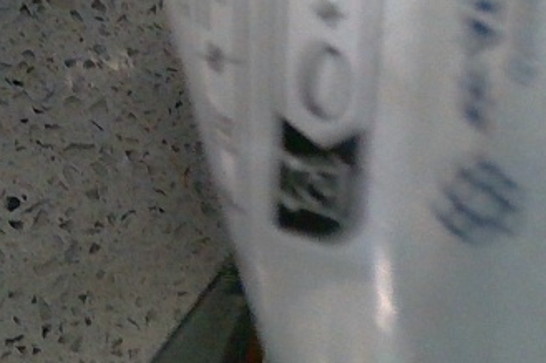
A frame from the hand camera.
how should u move the fingers to reach the can at pixel (404,87) (side, height, depth)
1) right: 0.002 m, then down: 0.046 m, then back: 0.031 m 2) right: 0.002 m, then up: 0.046 m, then back: 0.031 m
2)
